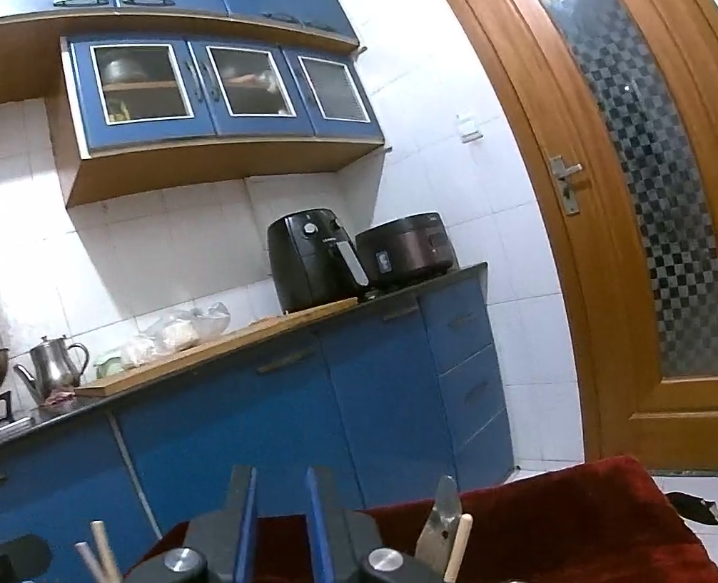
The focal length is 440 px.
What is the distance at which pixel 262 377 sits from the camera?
827 millimetres

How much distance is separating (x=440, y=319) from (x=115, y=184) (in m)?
1.008

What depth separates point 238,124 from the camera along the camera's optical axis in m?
1.156

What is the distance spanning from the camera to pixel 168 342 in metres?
0.904

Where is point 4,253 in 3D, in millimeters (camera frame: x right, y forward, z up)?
(-937, 901, 148)

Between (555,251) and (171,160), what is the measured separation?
1.168 m

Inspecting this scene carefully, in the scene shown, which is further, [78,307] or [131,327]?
[131,327]

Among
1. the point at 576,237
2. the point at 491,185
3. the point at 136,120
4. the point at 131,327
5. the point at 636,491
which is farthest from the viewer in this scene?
the point at 491,185

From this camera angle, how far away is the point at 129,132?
0.924 meters

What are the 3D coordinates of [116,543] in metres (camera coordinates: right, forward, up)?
(-0.393, 0.554, -0.411)

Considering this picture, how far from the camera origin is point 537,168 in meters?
1.282

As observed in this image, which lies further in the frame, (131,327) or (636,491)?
(131,327)

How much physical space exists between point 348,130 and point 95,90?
0.855 meters

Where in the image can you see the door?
[634, 170]

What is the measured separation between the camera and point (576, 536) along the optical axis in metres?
0.290

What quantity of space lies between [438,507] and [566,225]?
51.45 inches

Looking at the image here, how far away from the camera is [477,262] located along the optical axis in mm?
1509

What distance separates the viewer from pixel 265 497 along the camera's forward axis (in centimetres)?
77.8
